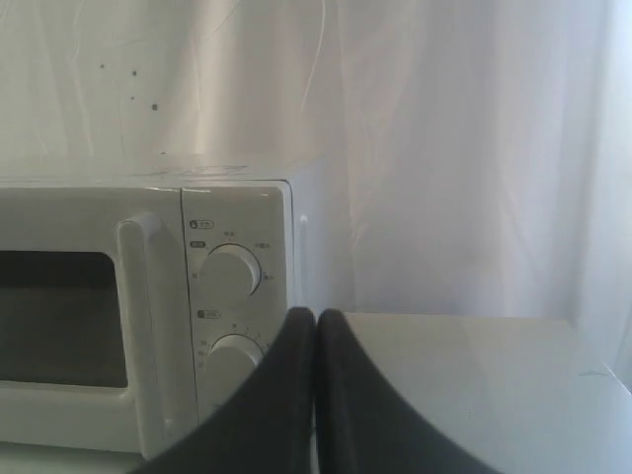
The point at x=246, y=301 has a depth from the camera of 36.9 centimetres.
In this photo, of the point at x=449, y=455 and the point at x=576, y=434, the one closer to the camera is the point at x=449, y=455.
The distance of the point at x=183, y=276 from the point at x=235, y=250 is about 5.0 centimetres.
